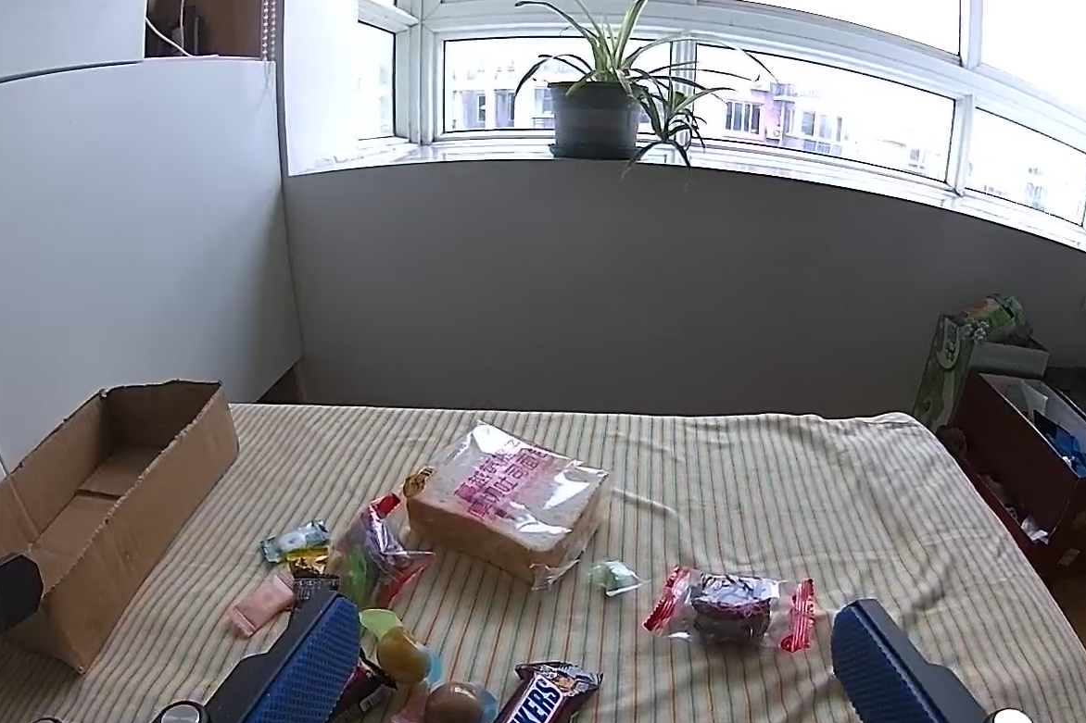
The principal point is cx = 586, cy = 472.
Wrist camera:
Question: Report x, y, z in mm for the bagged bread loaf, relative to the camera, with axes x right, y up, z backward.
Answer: (-41, -40, -327)

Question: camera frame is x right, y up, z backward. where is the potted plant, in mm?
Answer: (8, 461, -706)

